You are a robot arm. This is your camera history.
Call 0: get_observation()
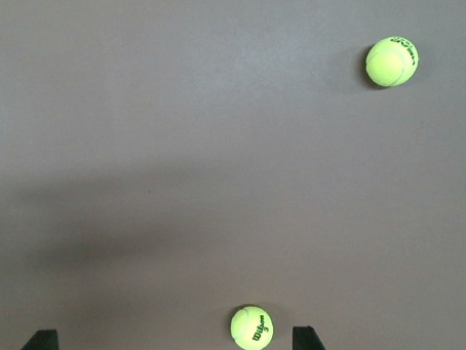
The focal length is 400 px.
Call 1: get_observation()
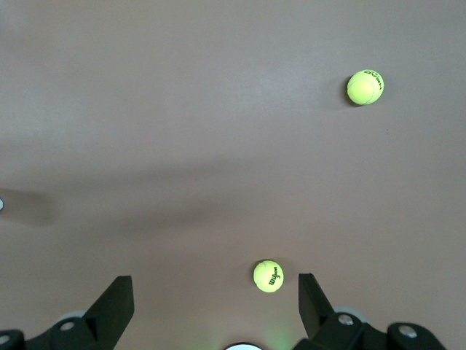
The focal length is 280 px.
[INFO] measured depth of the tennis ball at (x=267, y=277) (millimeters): 619
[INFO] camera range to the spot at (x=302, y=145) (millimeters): 619
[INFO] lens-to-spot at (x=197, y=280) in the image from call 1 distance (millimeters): 689
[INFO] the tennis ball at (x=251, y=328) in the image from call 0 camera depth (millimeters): 612
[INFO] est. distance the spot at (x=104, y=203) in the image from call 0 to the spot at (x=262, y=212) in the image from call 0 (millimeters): 255
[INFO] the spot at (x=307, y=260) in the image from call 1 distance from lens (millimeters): 675
